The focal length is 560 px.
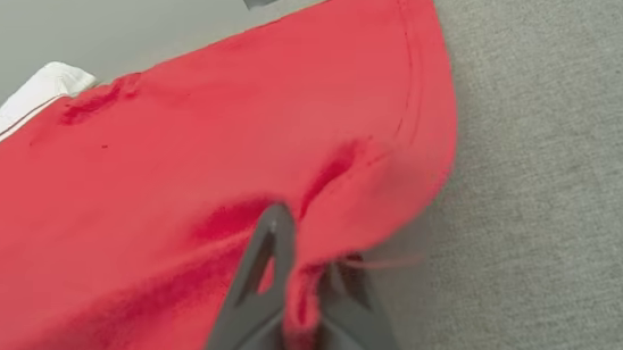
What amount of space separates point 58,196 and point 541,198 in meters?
0.258

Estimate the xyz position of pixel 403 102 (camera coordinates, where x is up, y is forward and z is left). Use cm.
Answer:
(3.1, 24.8, -4.0)

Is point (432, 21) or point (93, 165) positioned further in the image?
point (93, 165)

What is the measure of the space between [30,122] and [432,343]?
0.344m

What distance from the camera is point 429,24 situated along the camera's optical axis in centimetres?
29.7

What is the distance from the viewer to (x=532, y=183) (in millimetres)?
210

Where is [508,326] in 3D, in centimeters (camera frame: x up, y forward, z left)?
(-4.8, 18.0, -6.2)

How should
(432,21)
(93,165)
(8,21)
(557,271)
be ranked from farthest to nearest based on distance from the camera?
(8,21) > (93,165) > (432,21) > (557,271)

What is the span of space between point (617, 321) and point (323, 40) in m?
0.215

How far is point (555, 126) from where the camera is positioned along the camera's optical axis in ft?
0.732

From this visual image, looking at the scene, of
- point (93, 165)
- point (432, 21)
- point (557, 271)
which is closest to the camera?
point (557, 271)

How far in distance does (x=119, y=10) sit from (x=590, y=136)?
67.3 centimetres

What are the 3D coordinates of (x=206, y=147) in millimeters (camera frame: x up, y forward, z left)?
(14, 291, 55)

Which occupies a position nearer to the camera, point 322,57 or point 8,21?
point 322,57

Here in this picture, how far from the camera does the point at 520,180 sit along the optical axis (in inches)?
8.40

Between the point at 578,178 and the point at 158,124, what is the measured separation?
233 millimetres

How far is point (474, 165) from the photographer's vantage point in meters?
0.226

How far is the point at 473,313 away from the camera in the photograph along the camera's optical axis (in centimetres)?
18.7

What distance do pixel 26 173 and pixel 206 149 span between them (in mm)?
156

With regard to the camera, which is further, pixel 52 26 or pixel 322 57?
pixel 52 26

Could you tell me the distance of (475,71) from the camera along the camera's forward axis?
26.4 cm

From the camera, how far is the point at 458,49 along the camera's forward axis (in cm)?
28.0

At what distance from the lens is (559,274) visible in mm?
184
